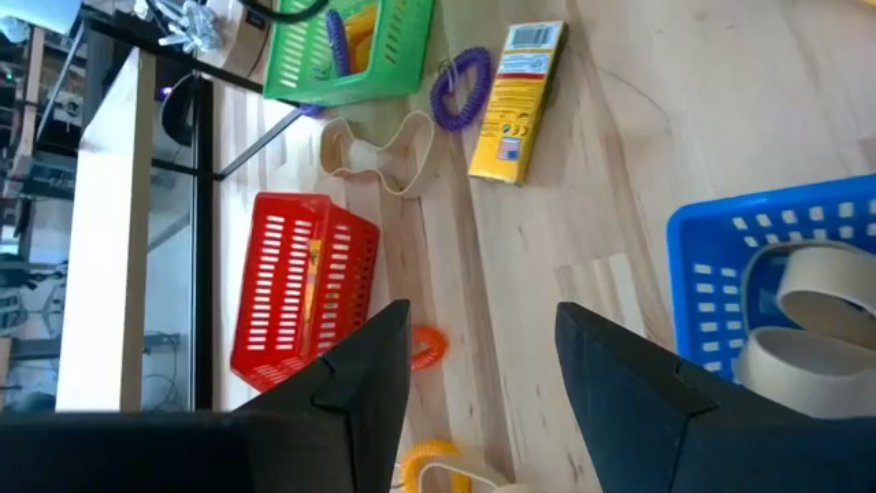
### how far ahead of the gripper tips is the green basket at (405, 32) along its axis
Approximately 249 millimetres.

### Which of the small yellow rectangular box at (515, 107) and the blue basket at (719, 230) is closer to the fingertips?
The answer is the blue basket.

### Is the fingertip distance to the red basket at (296, 274) shorter than 700 millimetres? Answer yes or no.
yes

### In this wrist-cam shot, is the green basket at (405, 32) on the left or the right side of the fingers?
Left, no doubt.

